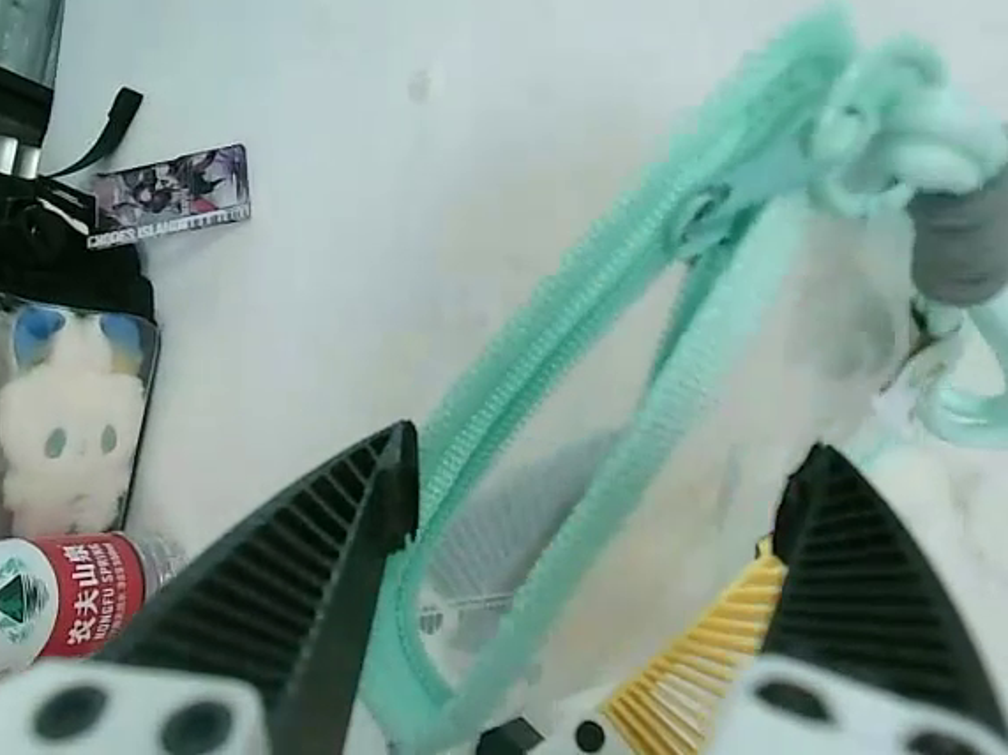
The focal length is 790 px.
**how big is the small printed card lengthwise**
92 mm

